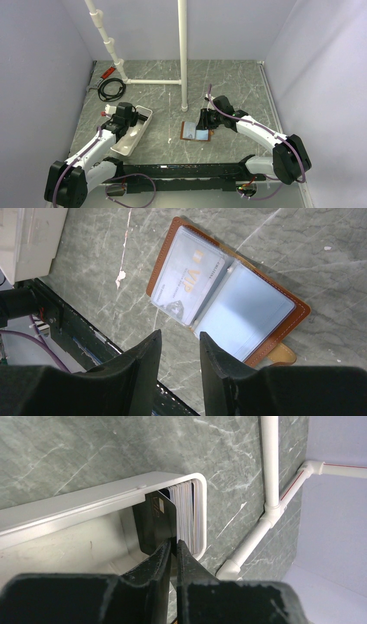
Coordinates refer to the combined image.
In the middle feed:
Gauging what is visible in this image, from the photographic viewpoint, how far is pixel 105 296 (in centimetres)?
30.7

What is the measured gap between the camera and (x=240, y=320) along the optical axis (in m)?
0.179

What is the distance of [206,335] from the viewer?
0.131 m

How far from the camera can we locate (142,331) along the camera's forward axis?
28.3cm

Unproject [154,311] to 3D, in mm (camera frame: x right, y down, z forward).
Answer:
(-45, 0, 259)

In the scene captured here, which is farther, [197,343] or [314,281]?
[197,343]

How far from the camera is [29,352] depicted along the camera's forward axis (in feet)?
1.911

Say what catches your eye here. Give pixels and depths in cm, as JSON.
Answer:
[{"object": "open holder", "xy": [298, 310], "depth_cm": 15.0}, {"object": "silver card", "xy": [191, 281], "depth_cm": 19.7}]

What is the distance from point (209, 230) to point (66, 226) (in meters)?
0.262

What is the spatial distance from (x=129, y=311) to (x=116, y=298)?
0.102ft

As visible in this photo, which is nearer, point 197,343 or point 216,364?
point 216,364

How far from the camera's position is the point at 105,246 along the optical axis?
0.275 meters

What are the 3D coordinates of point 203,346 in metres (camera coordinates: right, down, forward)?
(0.009, 0.020, 0.109)

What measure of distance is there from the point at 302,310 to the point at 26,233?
14.65 inches

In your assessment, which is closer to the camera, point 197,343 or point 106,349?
point 197,343

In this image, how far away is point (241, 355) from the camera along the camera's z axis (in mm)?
185

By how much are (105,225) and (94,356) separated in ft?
0.825

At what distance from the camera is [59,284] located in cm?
37.7
